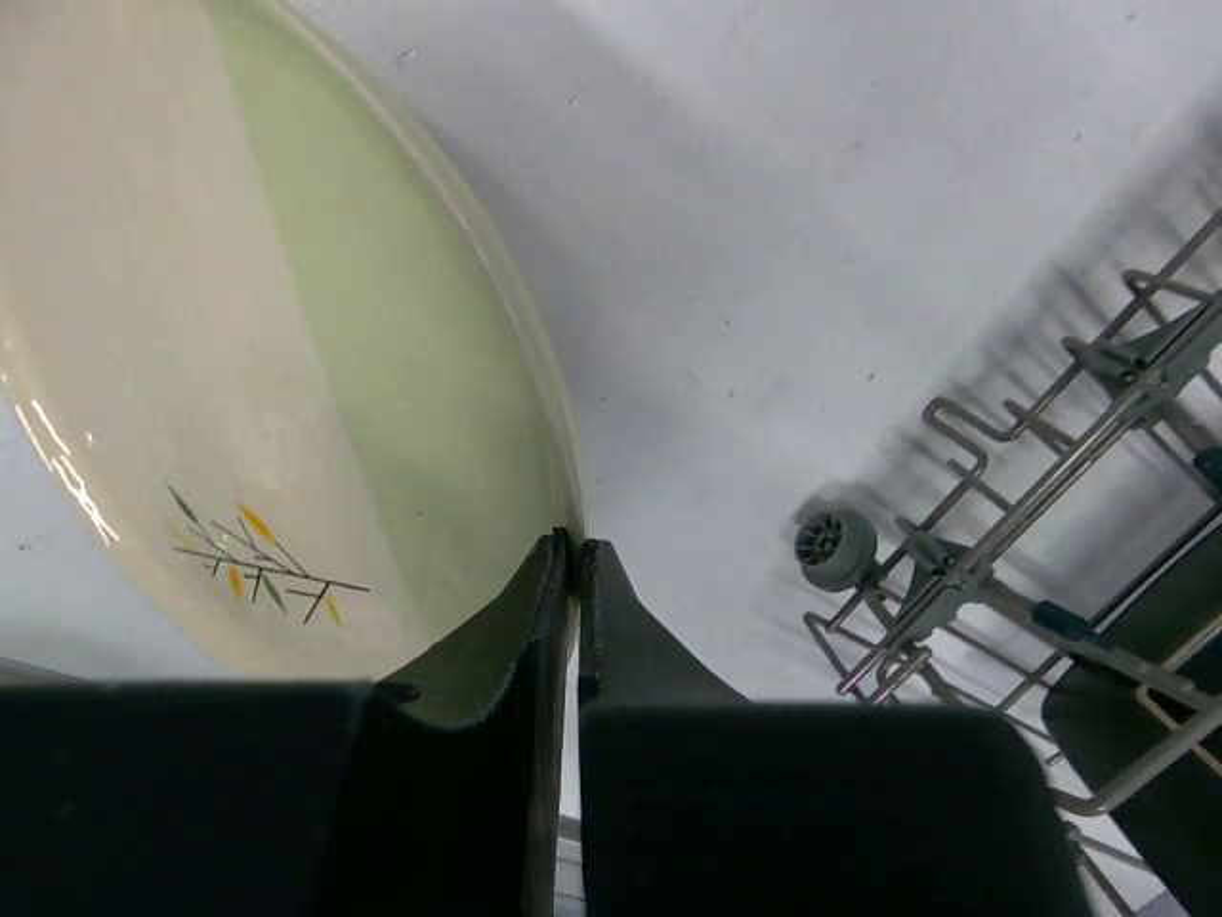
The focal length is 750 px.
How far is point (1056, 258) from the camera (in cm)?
29.4
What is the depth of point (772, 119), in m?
0.25
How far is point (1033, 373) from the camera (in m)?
0.32
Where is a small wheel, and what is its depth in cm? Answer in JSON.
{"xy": [837, 543], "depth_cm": 30.7}
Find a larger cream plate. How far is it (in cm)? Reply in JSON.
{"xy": [281, 377], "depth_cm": 18.5}
